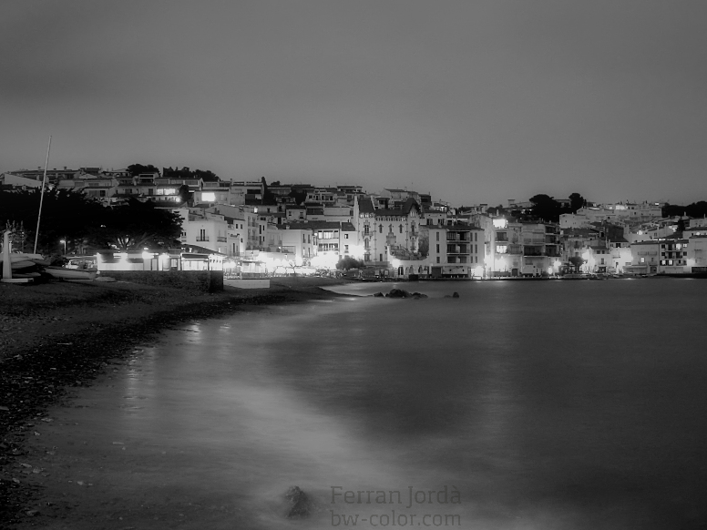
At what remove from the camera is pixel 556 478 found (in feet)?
30.1

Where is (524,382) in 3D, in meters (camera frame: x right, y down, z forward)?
(4.39, 3.01, 17.72)

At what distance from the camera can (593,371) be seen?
772 inches

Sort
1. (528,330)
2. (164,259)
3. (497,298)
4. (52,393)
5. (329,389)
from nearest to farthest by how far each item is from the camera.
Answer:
1. (52,393)
2. (329,389)
3. (528,330)
4. (164,259)
5. (497,298)

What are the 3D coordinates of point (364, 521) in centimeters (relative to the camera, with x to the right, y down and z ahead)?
(12, 265, 717)

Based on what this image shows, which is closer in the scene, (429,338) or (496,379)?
(496,379)

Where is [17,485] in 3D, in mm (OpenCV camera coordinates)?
(-3183, 2096, 6653)

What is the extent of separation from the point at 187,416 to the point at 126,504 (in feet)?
15.1

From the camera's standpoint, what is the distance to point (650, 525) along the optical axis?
7.64m

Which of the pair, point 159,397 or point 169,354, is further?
point 169,354

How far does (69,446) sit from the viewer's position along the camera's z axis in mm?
8180

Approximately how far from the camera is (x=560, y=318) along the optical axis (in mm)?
39983

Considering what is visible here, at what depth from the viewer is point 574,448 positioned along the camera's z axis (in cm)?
1078

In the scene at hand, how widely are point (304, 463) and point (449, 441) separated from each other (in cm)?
286

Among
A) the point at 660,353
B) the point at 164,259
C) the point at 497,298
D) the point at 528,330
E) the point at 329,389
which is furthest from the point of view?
the point at 497,298

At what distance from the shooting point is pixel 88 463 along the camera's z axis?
25.3 feet

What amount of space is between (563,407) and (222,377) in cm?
751

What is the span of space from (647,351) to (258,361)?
14.1m

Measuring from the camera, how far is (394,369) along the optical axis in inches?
760

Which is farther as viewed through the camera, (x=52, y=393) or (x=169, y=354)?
(x=169, y=354)

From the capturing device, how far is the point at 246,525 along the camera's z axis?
669cm

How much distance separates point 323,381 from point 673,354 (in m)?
13.6

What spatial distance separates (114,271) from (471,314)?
21.5m
